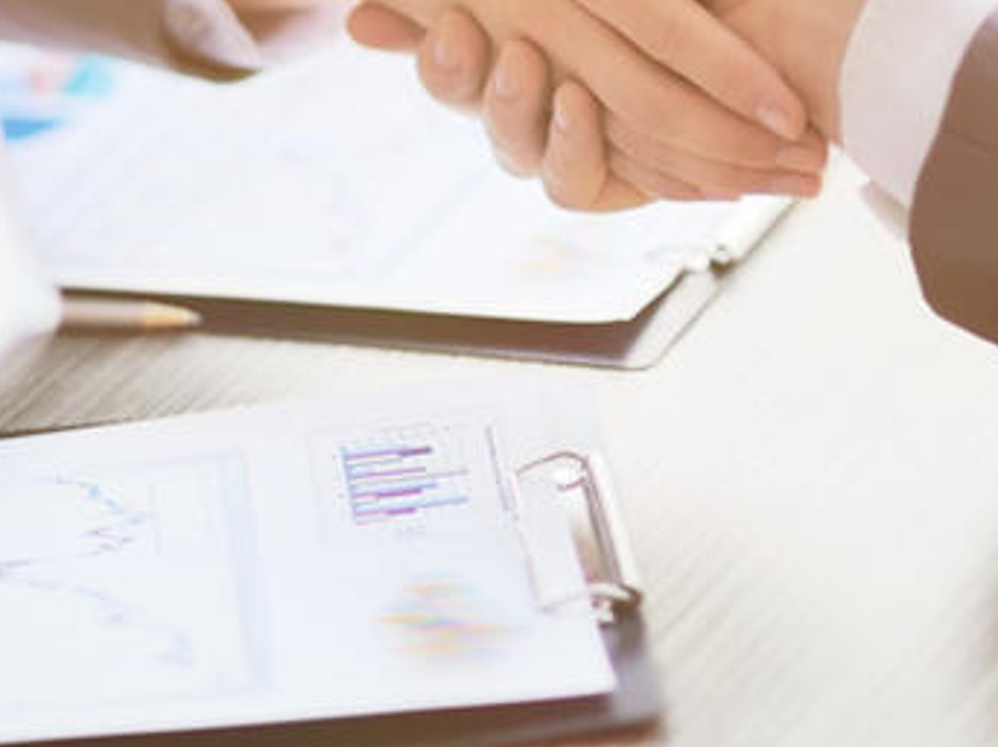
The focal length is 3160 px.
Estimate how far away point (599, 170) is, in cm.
97.6
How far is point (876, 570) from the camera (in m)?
0.792
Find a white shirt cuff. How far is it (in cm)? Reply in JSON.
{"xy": [917, 45], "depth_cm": 85.3}
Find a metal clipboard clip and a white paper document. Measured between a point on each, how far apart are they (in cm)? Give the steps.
Metal clipboard clip: at (602, 541), depth ≈ 79.9 cm
White paper document: at (144, 593), depth ≈ 78.5 cm
Offset in the image plane ≈ 11.5 cm
Depth offset = 79.9 - 78.5 = 1.4 cm
Straight-line distance = √(offset in the image plane² + depth offset²) = √(11.5² + 1.4²) = 11.6 cm
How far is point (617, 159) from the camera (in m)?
0.980
